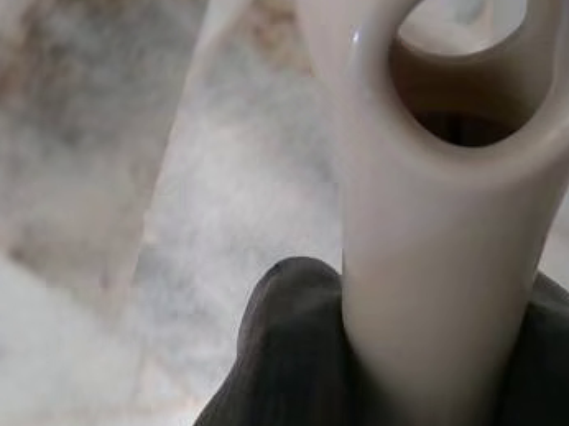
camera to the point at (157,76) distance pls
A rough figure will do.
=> 0.75 m, roughly.
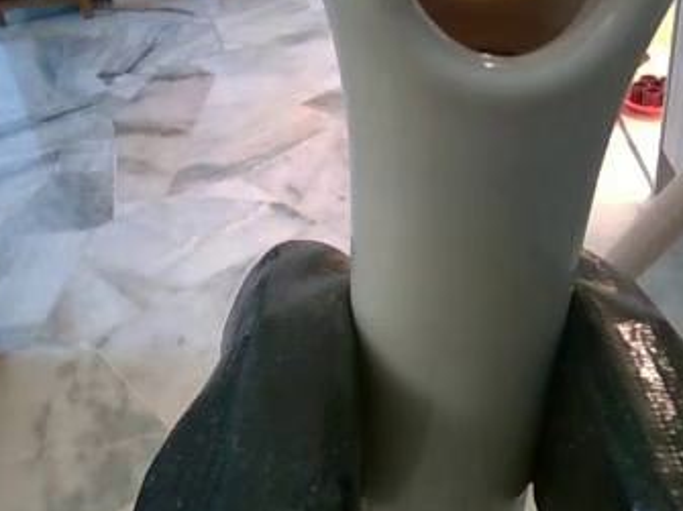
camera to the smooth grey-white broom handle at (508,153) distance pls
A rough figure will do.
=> 0.06 m, roughly.
